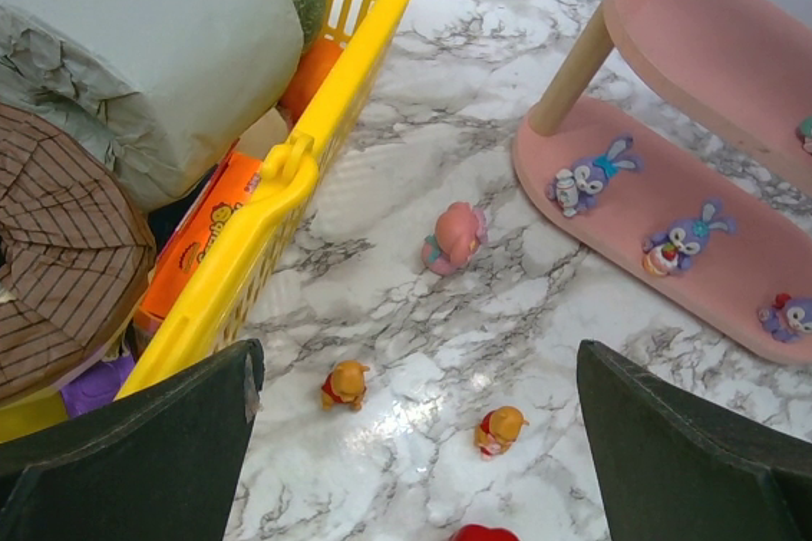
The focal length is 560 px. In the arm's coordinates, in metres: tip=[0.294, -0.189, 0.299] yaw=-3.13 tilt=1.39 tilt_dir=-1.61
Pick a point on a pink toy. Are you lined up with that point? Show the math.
Pink toy: at (458, 237)
Going straight down, the gripper lands at: (314, 500)
Error right in the picture ≈ 0.087 m
Error up in the picture ≈ 0.194 m
Picture right, in the arm's axes = (cos(yaw), sin(yaw)) = (cos(-3.13), sin(-3.13)) = (-1.000, -0.012)
Picture up, in the arm's axes = (-sin(yaw), cos(yaw)) = (0.012, -1.000)
Move = error right * picture right + error up * picture up = 0.087 * (-1.000, -0.012) + 0.194 * (0.012, -1.000) = (-0.085, -0.195) m
New position = tip + move = (0.294, -0.189) + (-0.085, -0.195) = (0.209, -0.384) m
Length of the move = sqrt((-0.085)^2 + (-0.195)^2) = 0.213 m
Lined up (within 0.02 m)? 0.213 >= 0.02, so no
